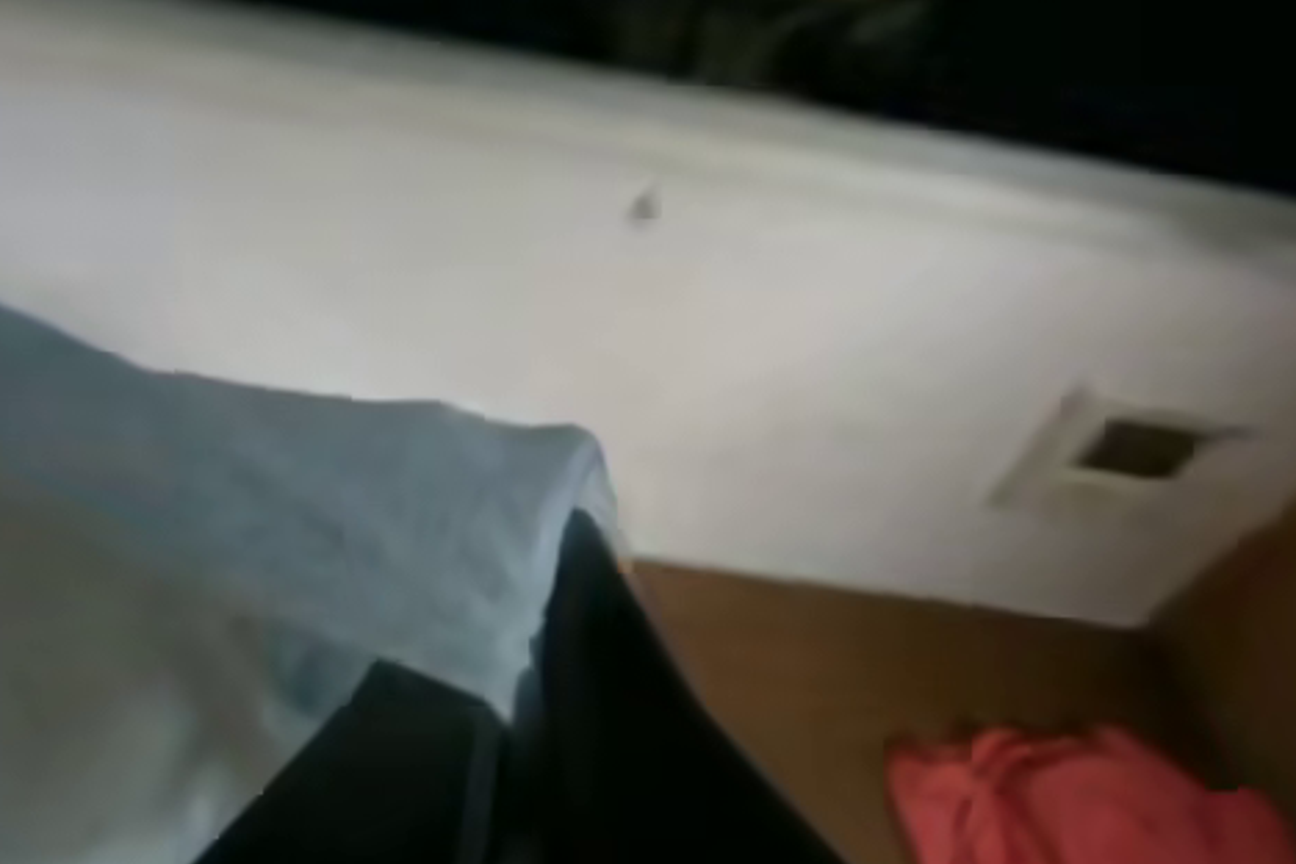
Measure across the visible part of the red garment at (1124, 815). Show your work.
Physical size ≈ 27.6 cm
Endpoints: (898, 815), (1278, 815)
Size in the image = 1278 − 898 = 380 px
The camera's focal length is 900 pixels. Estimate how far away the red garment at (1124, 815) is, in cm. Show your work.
Depth = focal length × physical size ÷ size in the image = 900 × 27.6 ÷ 380 = 65.4 cm
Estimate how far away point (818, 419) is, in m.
0.680
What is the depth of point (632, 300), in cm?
61.8
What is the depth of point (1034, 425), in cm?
67.3
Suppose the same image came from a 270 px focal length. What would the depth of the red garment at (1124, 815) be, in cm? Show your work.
Depth = focal length × physical size ÷ size in the image = 270 × 27.6 ÷ 380 = 19.6 cm
